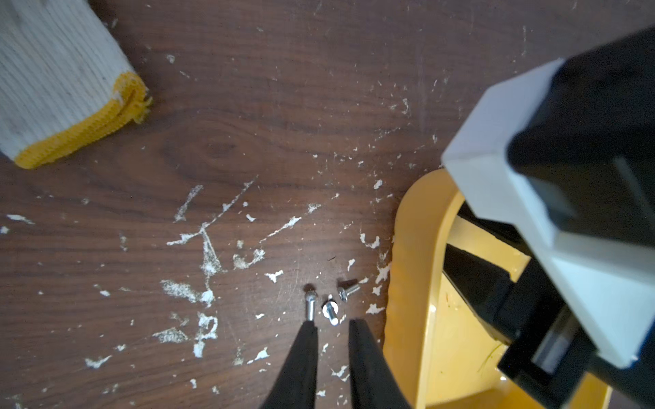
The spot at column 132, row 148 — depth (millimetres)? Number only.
131
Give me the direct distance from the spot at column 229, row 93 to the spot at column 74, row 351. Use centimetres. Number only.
17.4
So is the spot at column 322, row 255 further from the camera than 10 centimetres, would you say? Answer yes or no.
yes
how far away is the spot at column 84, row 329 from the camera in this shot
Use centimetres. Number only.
13.8
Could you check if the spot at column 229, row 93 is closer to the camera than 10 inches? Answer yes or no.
yes
